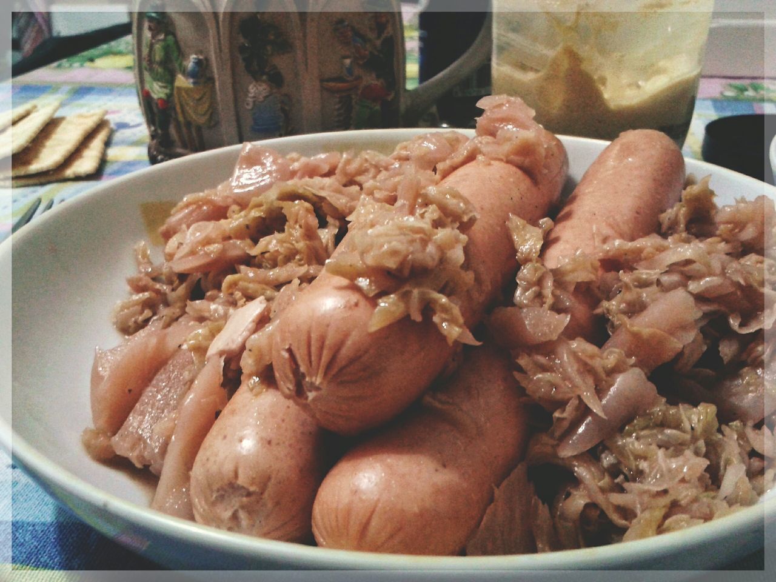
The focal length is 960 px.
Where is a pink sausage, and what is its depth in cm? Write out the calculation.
Location: (402, 347)
Opposite edges: (302, 405), (565, 158)
Apparent size = √((565 - 302)² + (405 - 158)²) = 361 px
Actual size ≈ 7.9 cm
Distance = focal length · actual size / apparent size = 960 · 7.9 / 361 = 21.0 cm
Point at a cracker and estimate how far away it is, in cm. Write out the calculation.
Location: (75, 160)
Opposite edges: (14, 186), (111, 130)
Apparent size = √((111 - 14)² + (186 - 130)²) = 112 px
Actual size ≈ 4.4 cm
Distance = focal length · actual size / apparent size = 960 · 4.4 / 112 = 37.7 cm
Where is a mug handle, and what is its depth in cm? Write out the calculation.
Location: (448, 76)
Opposite edges: (401, 121), (492, 33)
Apparent size = √((492 - 401)² + (121 - 33)²) = 127 px
Actual size ≈ 4.6 cm
Distance = focal length · actual size / apparent size = 960 · 4.6 / 127 = 34.8 cm
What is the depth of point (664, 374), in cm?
23.5
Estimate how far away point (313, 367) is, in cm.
20.5
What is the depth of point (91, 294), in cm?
27.0
